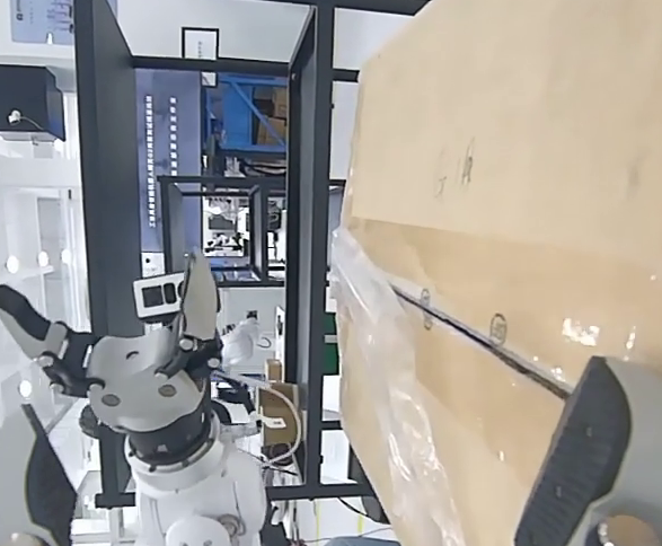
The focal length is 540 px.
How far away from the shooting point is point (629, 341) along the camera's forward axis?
10.3 centimetres

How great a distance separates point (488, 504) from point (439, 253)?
0.087m

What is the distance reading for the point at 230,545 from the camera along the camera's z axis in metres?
0.410

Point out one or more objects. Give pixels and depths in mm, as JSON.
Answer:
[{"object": "box", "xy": [638, 87], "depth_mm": 108}, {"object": "peeling tape", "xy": [404, 425], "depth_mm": 230}]

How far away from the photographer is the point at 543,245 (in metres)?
0.136

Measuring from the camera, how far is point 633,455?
0.075m

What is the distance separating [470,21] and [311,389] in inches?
29.02

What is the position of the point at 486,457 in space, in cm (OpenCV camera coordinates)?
(4.6, 5.7, 15.8)

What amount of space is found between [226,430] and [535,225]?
32.7 centimetres

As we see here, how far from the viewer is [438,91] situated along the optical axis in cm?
21.5

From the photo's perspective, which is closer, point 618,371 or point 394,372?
point 618,371

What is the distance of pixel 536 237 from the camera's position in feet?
0.457

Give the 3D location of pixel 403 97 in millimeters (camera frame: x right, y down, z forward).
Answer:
(32, -76, 258)

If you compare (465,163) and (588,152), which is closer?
(588,152)

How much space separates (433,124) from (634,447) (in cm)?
16.2

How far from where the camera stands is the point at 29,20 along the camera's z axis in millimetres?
3284

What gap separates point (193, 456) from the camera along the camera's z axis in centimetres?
37.9

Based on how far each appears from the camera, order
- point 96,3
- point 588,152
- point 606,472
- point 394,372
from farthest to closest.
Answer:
point 96,3, point 394,372, point 588,152, point 606,472
